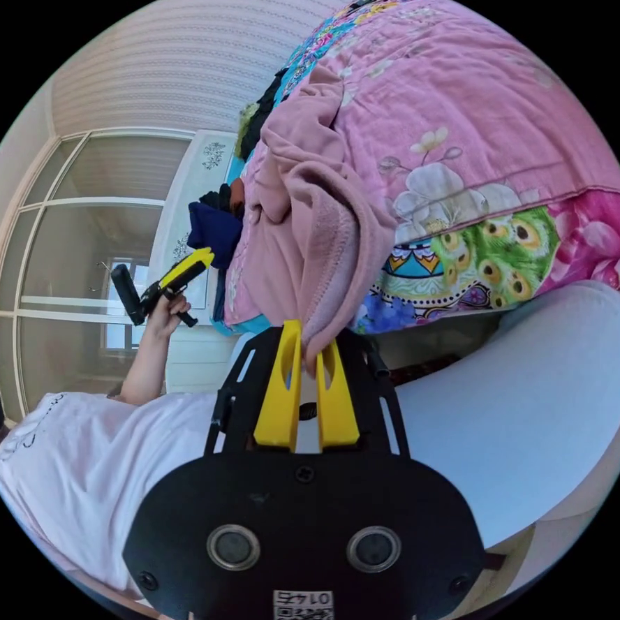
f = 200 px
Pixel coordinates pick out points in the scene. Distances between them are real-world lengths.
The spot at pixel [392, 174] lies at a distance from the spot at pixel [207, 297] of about 133.2 centimeters.
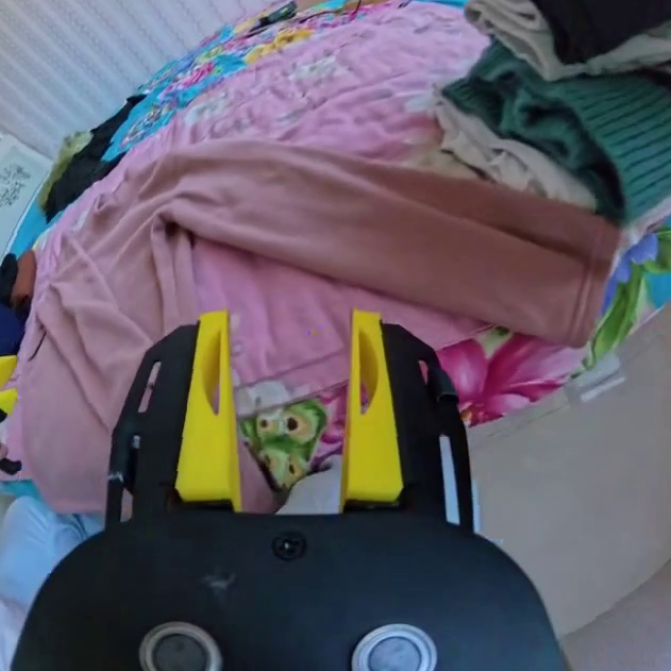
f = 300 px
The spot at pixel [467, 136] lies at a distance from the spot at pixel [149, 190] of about 51.2 centimeters.
